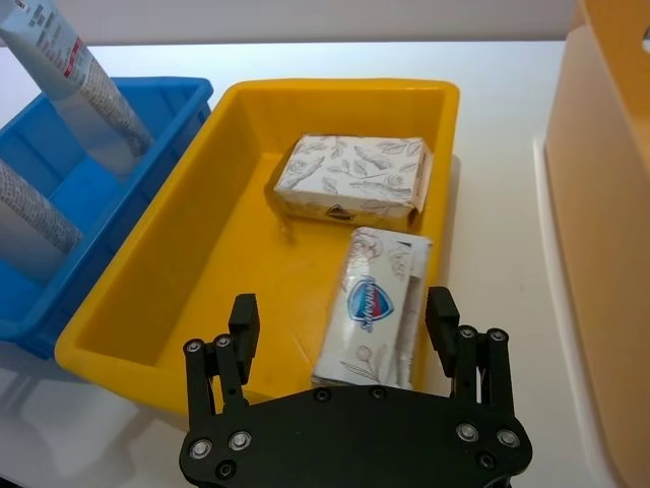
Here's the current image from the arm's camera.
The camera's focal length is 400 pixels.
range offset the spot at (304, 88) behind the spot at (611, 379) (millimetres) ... 130
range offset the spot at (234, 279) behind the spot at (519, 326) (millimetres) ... 50
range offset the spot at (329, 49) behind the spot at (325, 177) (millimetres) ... 179
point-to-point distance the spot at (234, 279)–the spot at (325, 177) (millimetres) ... 99
